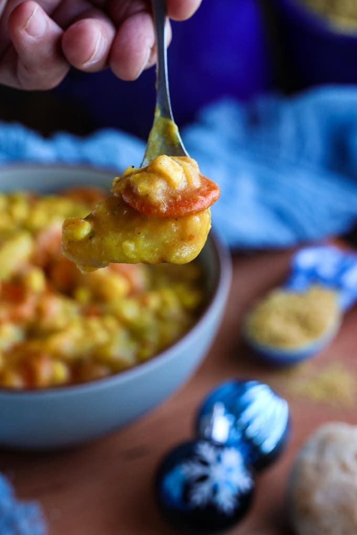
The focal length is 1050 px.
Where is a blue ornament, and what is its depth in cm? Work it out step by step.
Pixel: (246, 421)
Endpoints: (205, 400), (287, 440)
Span in the image = √((287 - 205)² + (440 - 400)²) = 91 px
Physical span ≈ 4.0 cm
Depth = focal length · physical span / span in the image = 1050 · 4.0 / 91 = 46.2 cm
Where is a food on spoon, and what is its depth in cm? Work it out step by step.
Pixel: (145, 217)
Endpoints: (66, 254), (216, 185)
Span in the image = √((216 - 66)² + (254 - 185)²) = 165 px
Physical span ≈ 5.4 cm
Depth = focal length · physical span / span in the image = 1050 · 5.4 / 165 = 34.4 cm
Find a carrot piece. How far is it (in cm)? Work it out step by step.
Pixel: (176, 200)
Endpoints: (127, 204), (219, 195)
Span in the image = √((219 - 127)² + (204 - 195)²) = 92 px
Physical span ≈ 3.0 cm
Depth = focal length · physical span / span in the image = 1050 · 3.0 / 92 = 34.2 cm
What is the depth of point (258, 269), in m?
0.603
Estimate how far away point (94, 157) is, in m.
0.665
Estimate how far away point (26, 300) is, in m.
0.490
